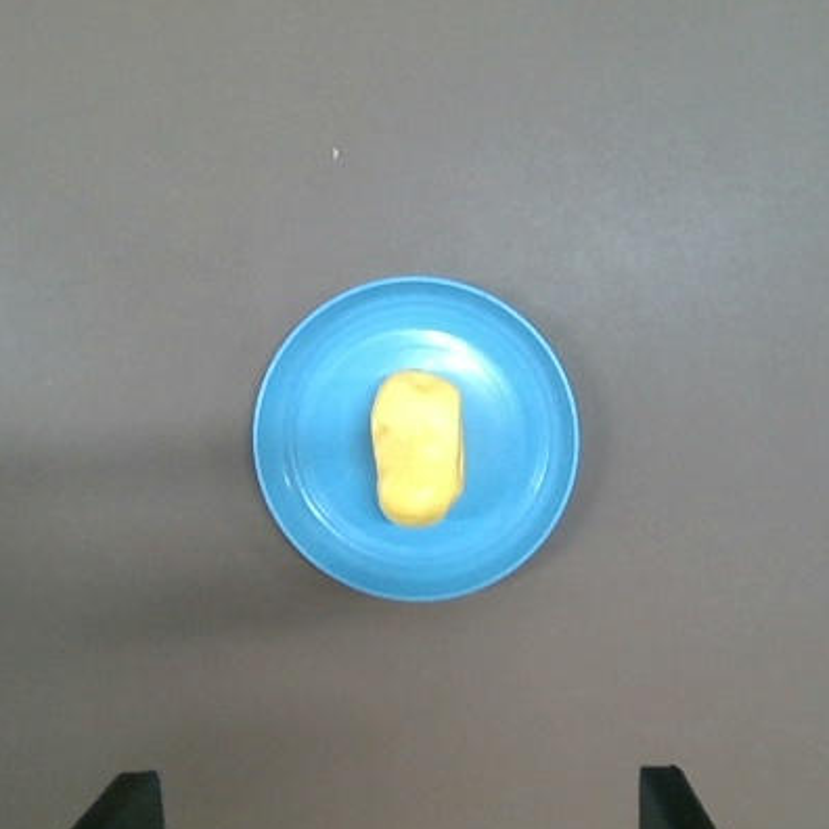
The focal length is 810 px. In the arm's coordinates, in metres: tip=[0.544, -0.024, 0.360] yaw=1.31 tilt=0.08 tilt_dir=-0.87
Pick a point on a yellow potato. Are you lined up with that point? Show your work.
Yellow potato: at (415, 413)
Spot straight below the gripper: (453, 495)
Gap right in the image ≈ -0.021 m
Gap up in the image ≈ 0.048 m
Image right, in the arm's axes = (cos(yaw), sin(yaw)) = (cos(1.31), sin(1.31)) = (0.258, 0.966)
Image up, in the arm's axes = (-sin(yaw), cos(yaw)) = (-0.966, 0.258)
Move = gap right * image right + gap up * image up = -0.021 * (0.258, 0.966) + 0.048 * (-0.966, 0.258) = (-0.052, -0.008) m
Goal = tip + move = (0.544, -0.024) + (-0.052, -0.008) = (0.492, -0.032) m
Length of the move = sqrt((-0.052)^2 + (-0.008)^2) = 0.053 m
Lined up (within 0.02 m)? 0.053 >= 0.02, so no
